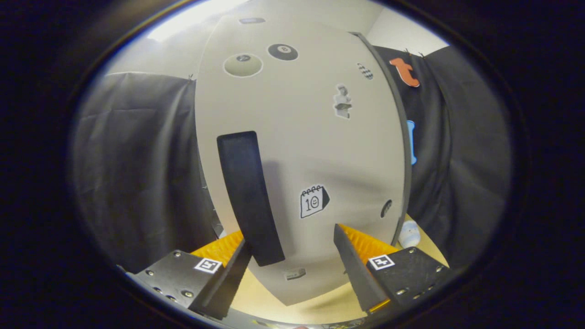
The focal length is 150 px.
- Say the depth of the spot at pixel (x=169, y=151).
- 47.8 cm
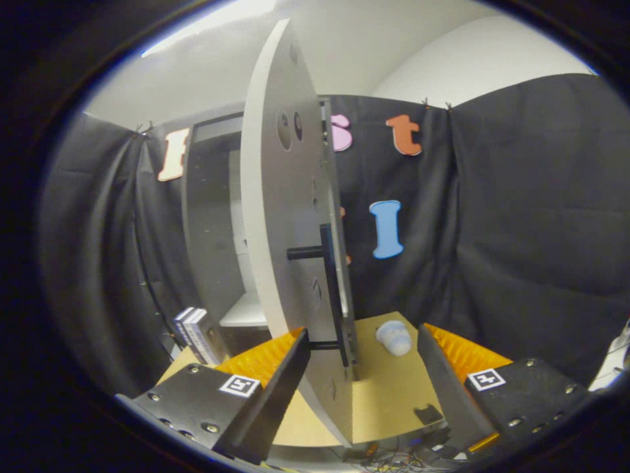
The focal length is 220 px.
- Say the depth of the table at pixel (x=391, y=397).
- 48.6 cm
